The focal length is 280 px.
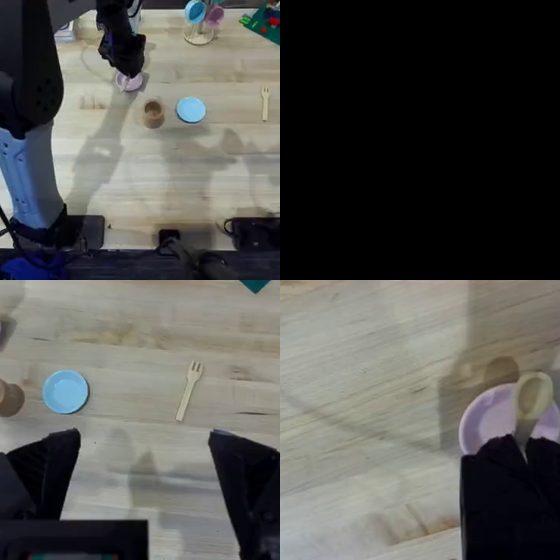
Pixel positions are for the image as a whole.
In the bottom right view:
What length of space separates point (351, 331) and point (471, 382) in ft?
0.29

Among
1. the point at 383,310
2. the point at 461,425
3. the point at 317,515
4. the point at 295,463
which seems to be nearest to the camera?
the point at 383,310

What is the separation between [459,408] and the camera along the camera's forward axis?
21.6cm

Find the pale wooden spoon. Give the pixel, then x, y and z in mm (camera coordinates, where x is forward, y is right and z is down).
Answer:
(534,395), at (191, 80, -17)

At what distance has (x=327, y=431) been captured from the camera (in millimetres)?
229

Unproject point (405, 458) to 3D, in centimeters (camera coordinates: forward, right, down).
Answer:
(23.8, -1.1, 3.2)

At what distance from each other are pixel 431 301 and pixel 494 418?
0.10 metres

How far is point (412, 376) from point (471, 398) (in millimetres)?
47

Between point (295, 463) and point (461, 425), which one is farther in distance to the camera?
point (295, 463)

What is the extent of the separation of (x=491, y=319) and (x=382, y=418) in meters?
0.11

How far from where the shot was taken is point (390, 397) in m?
0.21

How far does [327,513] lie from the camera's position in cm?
26.7

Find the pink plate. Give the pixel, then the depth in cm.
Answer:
[490, 419], 21.5 cm

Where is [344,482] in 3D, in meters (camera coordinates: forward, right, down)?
(0.251, -0.063, 0.053)

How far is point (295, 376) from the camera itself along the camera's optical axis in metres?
0.21

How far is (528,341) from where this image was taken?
0.19 metres

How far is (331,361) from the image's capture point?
0.669 ft

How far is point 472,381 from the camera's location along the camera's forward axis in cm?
20.6
